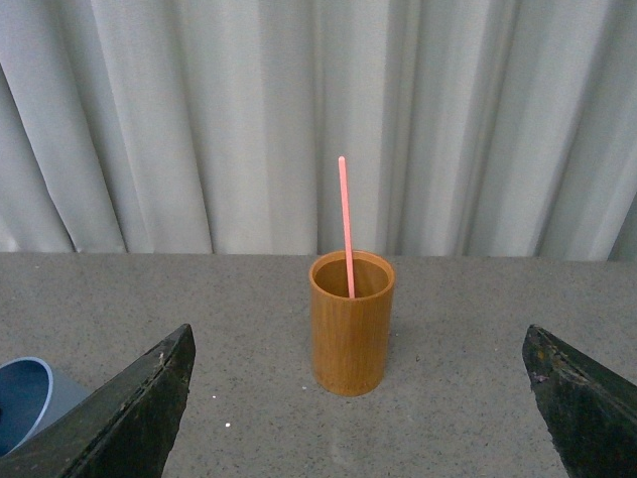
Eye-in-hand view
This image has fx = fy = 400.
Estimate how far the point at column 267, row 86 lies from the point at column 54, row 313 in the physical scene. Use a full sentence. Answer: The point at column 54, row 313 and the point at column 267, row 86 are 16.2 inches apart.
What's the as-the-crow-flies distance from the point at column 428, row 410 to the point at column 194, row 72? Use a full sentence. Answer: distance from the point at column 428, row 410 to the point at column 194, row 72 is roughly 19.9 inches
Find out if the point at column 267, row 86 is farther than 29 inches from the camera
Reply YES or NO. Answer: NO
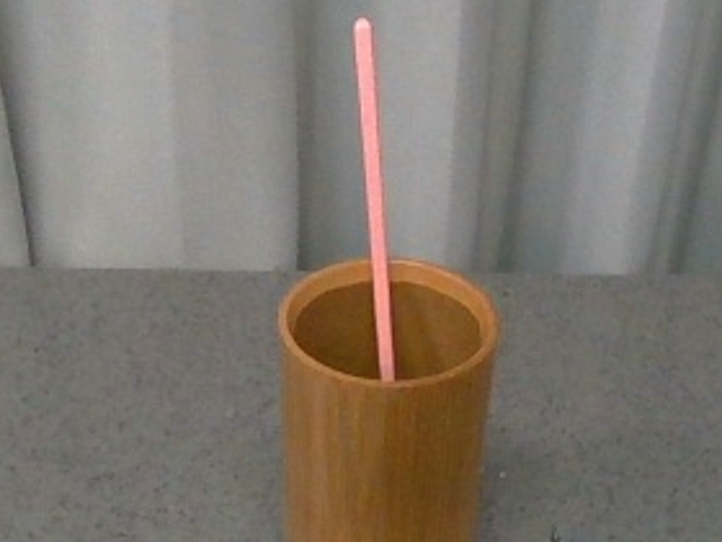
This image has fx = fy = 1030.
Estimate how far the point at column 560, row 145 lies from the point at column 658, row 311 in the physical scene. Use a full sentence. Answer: The point at column 658, row 311 and the point at column 560, row 145 are 4.7 inches apart.
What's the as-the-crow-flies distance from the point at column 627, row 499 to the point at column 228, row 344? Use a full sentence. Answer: distance from the point at column 627, row 499 to the point at column 228, row 344 is roughly 9.0 inches
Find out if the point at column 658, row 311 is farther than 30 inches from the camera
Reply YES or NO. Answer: NO
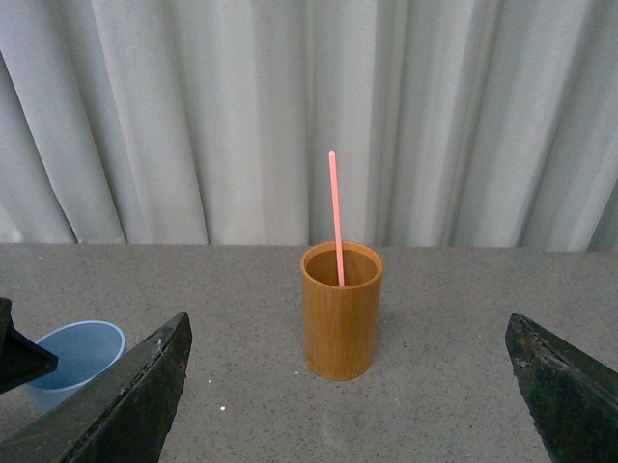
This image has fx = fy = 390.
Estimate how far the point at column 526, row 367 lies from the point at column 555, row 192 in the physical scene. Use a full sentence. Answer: The point at column 555, row 192 and the point at column 526, row 367 are 26.1 inches apart.
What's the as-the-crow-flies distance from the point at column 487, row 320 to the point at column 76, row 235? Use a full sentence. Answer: distance from the point at column 487, row 320 to the point at column 76, row 235 is roughly 25.9 inches
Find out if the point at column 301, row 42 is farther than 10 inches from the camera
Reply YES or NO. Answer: YES
